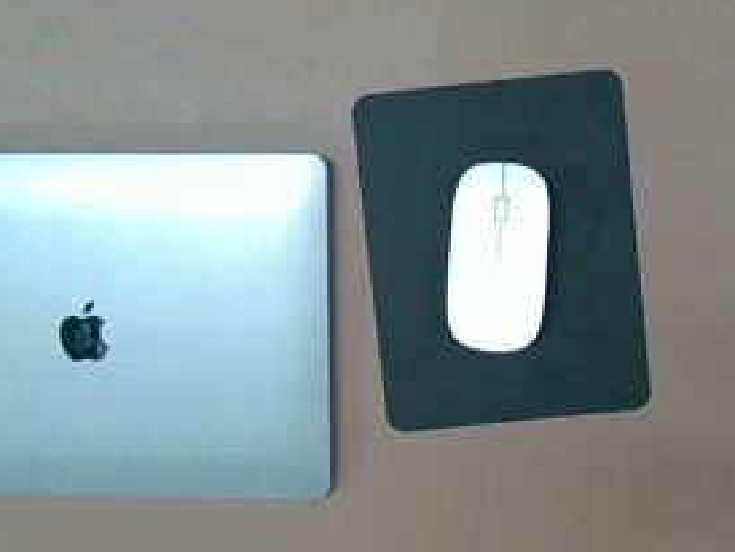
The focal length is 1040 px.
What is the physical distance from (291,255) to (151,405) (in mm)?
127

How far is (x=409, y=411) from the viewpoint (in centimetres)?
64.5

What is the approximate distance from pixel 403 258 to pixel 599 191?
0.126 meters

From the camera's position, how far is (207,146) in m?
0.650

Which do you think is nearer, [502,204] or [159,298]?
[502,204]

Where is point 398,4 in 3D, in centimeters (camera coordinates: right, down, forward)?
(2.0, -16.3, 62.8)

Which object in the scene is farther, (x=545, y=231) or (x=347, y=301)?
(x=347, y=301)

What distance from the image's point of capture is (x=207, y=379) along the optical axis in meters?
0.650

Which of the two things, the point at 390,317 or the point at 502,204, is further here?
the point at 390,317

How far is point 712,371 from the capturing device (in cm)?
61.7

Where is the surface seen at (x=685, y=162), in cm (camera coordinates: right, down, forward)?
(19.2, -6.9, 61.1)

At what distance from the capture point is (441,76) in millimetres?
628

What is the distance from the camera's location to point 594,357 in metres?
0.627

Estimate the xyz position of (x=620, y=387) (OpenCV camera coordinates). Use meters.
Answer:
(0.156, 0.069, 0.626)

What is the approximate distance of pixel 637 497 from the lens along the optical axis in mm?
629

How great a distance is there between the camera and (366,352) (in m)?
0.646

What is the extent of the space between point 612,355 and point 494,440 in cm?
9.0

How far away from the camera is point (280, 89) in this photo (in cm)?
64.2

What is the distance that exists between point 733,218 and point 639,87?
9.8 centimetres

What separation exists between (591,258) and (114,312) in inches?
11.45

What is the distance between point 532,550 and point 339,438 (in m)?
0.139
